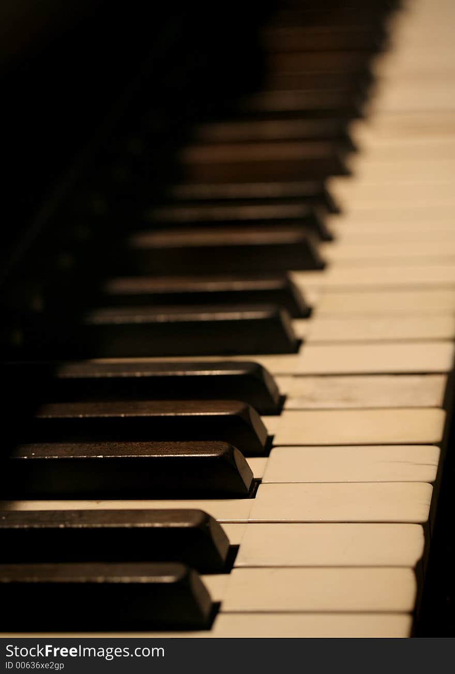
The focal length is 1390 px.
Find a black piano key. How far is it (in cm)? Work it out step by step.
Position in the image: (157, 333)
Endpoints: (12, 333), (291, 329)
Span in the image = √((291 - 12)² + (333 - 329)²) = 279 px
Real span ≈ 9.3 cm
Distance = focal length · real span / span in the image = 1390 · 9.3 / 279 = 46.3 cm
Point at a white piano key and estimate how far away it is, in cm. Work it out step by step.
Position in the image: (309, 627)
Endpoints: (156, 635), (410, 625)
Span in the image = √((410 - 156)² + (635 - 625)²) = 254 px
Real span ≈ 6.1 cm
Distance = focal length · real span / span in the image = 1390 · 6.1 / 254 = 33.4 cm
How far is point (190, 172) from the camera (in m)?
0.599
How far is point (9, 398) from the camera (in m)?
0.433
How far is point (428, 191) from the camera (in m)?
0.571
